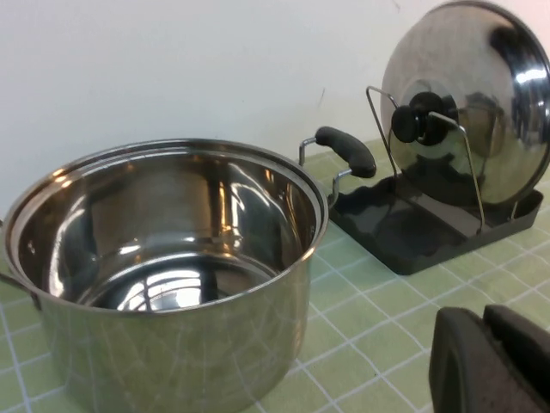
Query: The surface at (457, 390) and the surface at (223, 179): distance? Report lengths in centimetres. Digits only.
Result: 42.1
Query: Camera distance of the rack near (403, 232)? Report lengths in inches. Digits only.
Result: 23.8
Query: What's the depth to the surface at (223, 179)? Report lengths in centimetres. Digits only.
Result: 49.7
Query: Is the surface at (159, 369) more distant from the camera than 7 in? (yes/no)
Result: yes
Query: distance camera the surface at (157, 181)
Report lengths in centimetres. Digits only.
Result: 49.8
